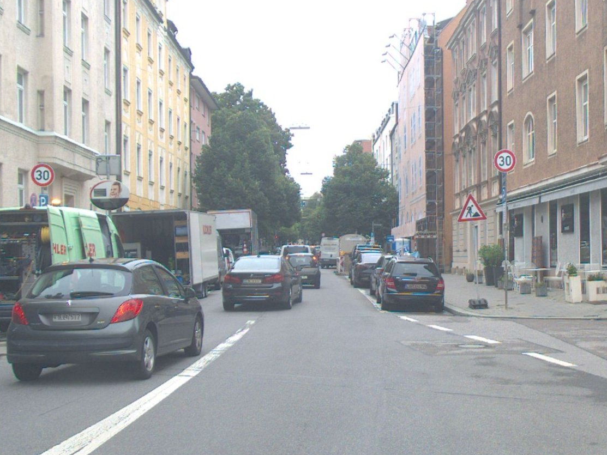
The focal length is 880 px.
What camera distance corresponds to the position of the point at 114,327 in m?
10.8

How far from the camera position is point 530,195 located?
3523 centimetres

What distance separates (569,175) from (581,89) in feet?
9.06

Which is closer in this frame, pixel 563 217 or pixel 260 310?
pixel 260 310

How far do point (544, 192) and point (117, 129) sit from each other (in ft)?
83.2

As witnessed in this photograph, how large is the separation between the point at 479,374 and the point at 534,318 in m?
9.66

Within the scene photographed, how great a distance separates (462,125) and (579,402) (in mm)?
44086

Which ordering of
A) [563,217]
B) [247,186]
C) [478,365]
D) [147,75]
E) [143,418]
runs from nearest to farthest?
[143,418]
[478,365]
[563,217]
[147,75]
[247,186]

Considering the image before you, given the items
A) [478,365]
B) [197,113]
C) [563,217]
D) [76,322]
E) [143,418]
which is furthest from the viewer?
[197,113]

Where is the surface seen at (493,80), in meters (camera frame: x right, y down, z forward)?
(9.32, -6.91, 42.78)

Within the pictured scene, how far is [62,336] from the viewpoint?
10687 millimetres

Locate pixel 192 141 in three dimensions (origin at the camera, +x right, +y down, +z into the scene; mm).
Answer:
(-9467, -7047, 77440)

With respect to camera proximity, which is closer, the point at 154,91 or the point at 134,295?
the point at 134,295

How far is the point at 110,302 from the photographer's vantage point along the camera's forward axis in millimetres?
10806

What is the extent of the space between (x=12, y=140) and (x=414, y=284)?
16.5 meters

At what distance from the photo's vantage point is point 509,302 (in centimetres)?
2501

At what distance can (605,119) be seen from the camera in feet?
79.6

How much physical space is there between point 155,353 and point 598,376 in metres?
5.64

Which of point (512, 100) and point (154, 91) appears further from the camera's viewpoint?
point (154, 91)

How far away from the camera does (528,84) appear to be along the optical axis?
1393 inches

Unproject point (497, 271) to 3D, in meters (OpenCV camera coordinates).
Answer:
(7.64, 1.65, 34.22)

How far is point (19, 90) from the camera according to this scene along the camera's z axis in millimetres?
33550

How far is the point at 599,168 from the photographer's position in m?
25.9
